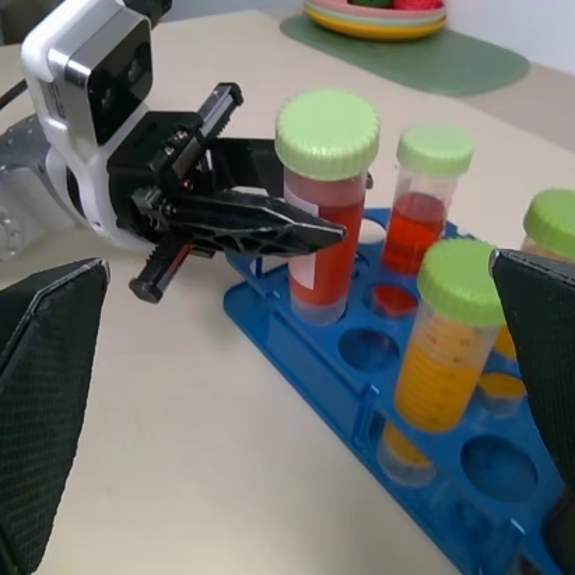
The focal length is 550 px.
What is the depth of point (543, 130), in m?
0.54
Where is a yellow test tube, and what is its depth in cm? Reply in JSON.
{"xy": [458, 323], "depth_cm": 18.3}
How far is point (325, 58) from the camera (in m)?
0.69
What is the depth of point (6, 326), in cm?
7.1
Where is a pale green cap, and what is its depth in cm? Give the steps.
Position in the image: (328, 128)
Endpoints: (276, 135), (379, 135)
Size in pixels = 379 - 276 = 103 px
True size ~ 3.9 cm
Depth = focal length * true size / size in pixels = 550 * 3.9 / 103 = 20.8 cm
